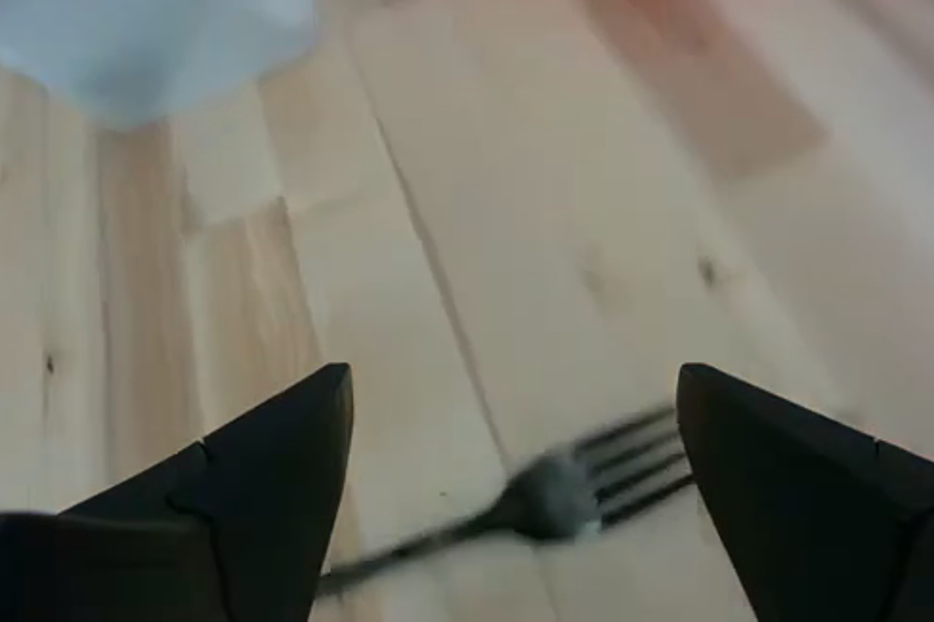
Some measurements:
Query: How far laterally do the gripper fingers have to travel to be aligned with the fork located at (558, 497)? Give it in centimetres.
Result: Right by 1.6 cm.
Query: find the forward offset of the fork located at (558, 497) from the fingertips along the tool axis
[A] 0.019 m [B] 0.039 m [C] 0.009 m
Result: B
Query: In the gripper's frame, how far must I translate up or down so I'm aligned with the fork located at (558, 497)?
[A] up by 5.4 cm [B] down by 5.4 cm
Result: B
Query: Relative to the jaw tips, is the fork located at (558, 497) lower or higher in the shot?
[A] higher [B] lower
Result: B
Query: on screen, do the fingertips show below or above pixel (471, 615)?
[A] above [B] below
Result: A
